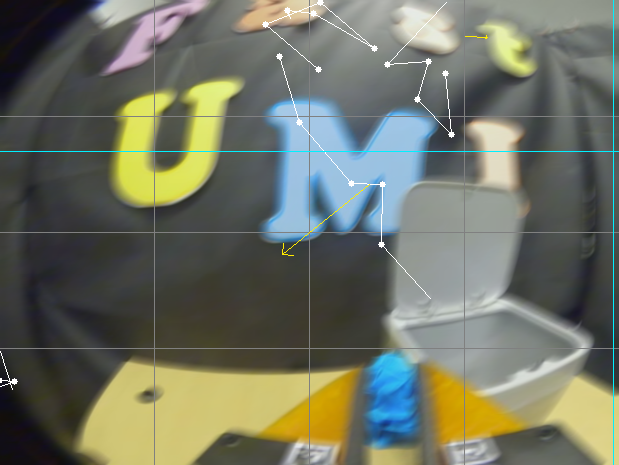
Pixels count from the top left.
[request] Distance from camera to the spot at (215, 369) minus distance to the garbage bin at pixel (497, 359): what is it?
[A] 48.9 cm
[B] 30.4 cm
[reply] B
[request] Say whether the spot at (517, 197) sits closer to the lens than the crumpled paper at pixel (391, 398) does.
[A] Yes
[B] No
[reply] B
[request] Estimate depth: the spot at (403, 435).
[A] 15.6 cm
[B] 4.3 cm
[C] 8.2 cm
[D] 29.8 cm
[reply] C
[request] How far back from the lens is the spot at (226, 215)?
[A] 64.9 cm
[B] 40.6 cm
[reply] A
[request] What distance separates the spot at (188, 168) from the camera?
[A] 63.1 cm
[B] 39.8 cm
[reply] A
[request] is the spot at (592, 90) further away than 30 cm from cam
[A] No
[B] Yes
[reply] B
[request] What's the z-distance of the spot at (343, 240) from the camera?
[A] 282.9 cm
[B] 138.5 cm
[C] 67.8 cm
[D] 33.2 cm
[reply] C
